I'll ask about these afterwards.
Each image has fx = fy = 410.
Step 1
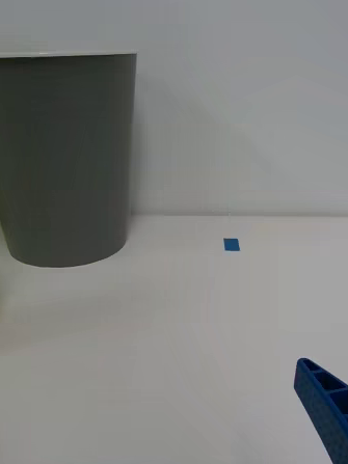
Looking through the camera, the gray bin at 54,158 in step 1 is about 418 mm away.
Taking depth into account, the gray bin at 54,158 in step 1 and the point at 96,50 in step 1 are 208 mm apart.
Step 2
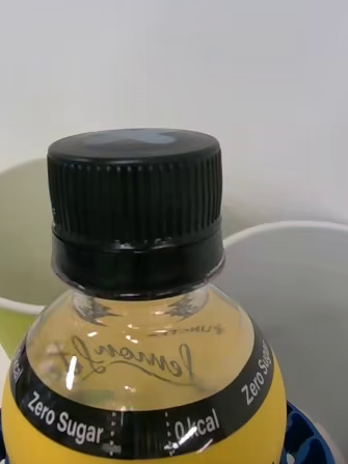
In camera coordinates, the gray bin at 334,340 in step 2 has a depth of 341 mm.
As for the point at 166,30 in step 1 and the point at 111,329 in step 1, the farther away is the point at 166,30 in step 1.
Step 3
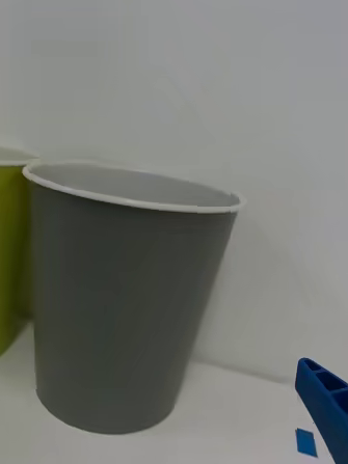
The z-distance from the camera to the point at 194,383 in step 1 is 309 mm.
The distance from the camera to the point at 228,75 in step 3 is 452 mm.
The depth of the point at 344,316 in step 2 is 332 mm.
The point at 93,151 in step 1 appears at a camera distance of 434 mm.
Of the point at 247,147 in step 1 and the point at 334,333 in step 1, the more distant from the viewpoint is the point at 247,147 in step 1.
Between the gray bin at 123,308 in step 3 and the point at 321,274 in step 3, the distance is 268 mm.
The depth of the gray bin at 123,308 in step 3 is 330 mm.
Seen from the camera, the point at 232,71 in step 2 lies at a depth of 306 mm.
